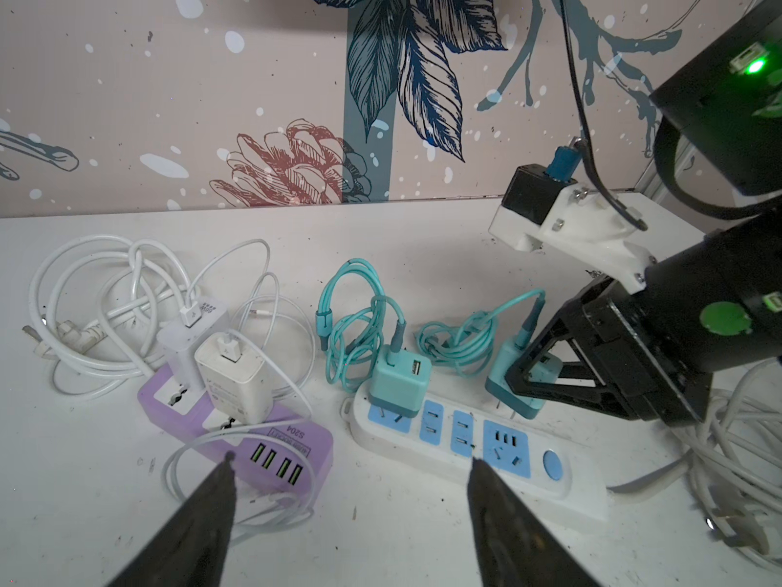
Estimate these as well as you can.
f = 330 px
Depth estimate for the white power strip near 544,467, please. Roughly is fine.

Estimated at 0.24 m.

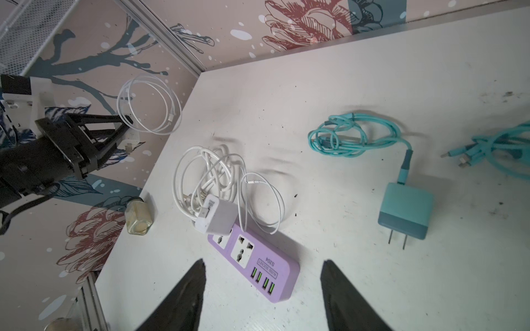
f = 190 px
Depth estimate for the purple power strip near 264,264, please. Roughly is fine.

Estimated at 0.25 m.

